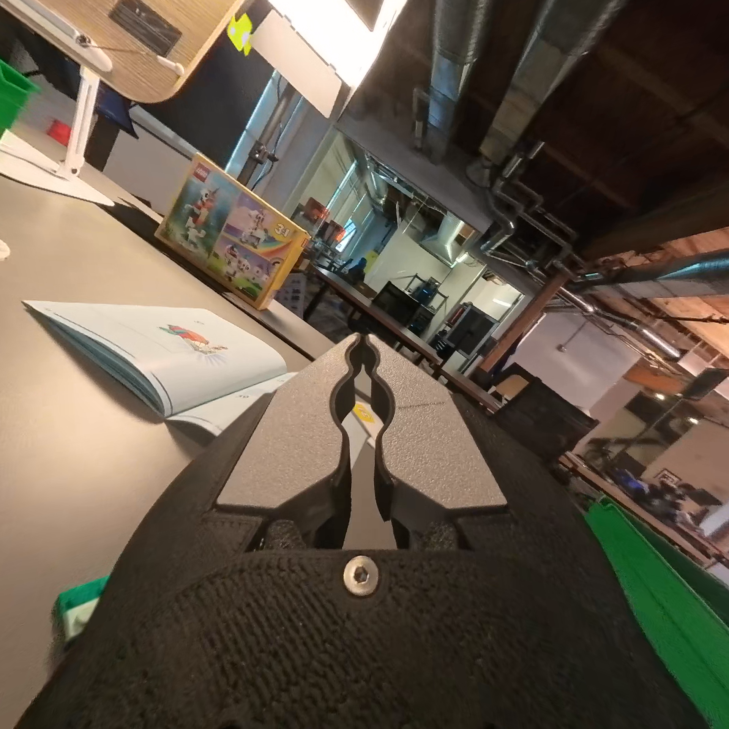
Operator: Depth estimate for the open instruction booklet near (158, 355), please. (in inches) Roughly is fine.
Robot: Approximately 9 inches
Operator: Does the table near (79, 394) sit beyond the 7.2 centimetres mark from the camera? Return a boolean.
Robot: True
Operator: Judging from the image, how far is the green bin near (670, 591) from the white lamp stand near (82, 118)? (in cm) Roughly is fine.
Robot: Approximately 79 centimetres
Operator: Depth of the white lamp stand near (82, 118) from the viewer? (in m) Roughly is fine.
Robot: Approximately 0.40 metres
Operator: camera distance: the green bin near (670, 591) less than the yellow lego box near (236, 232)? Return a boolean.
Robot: True
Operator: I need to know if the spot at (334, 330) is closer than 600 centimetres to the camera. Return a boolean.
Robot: True
